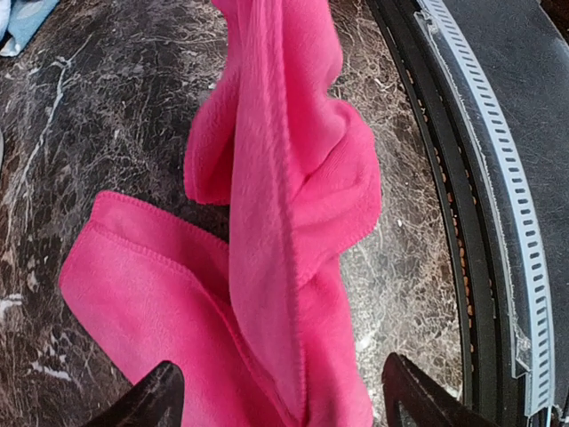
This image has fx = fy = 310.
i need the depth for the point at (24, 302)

approximately 17.5 cm

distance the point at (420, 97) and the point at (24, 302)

approximately 39.0 cm

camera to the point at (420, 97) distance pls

approximately 25.8 cm

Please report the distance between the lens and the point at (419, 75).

approximately 26.0 cm

